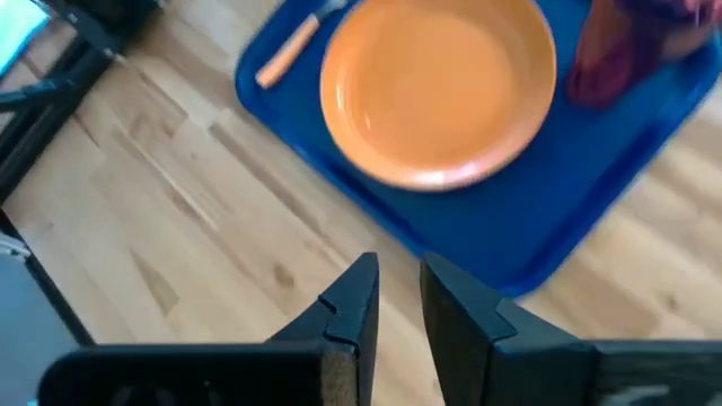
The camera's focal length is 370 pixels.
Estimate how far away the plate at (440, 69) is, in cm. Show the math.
Physical span ≈ 24.4 cm
Edge pixels: (320, 95), (552, 95)
Apparent span = 552 − 320 = 232 px
Distance from the camera = focal length × physical span / apparent span = 370 × 24.4 / 232 = 38.9 cm
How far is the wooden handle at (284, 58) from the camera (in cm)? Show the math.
Physical span ≈ 11.2 cm
Edge pixels: (260, 85), (318, 20)
Apparent span = √((318 − 260)² + (85 − 20)²) = 87 px
Distance from the camera = focal length × physical span / apparent span = 370 × 11.2 / 87 = 47.6 cm
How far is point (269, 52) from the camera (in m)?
0.487
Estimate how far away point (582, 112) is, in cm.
38.0
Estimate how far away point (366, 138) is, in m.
0.422
